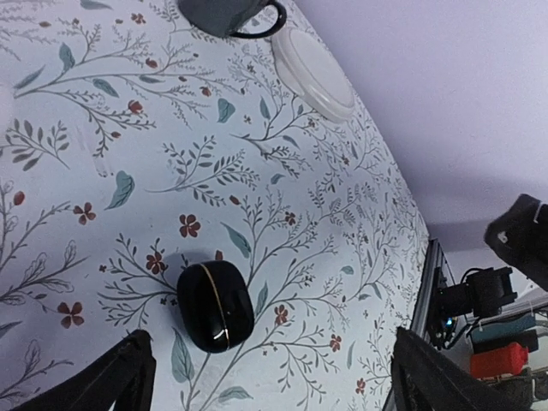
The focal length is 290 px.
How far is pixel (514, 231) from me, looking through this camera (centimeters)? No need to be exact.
19cm

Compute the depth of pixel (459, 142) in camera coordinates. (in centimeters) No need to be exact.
56cm

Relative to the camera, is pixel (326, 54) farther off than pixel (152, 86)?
yes

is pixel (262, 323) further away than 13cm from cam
yes

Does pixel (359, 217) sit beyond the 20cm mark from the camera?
yes

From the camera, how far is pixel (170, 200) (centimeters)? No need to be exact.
18cm

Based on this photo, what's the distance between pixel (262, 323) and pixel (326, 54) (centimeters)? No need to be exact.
45cm

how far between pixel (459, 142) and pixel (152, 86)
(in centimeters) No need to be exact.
63cm

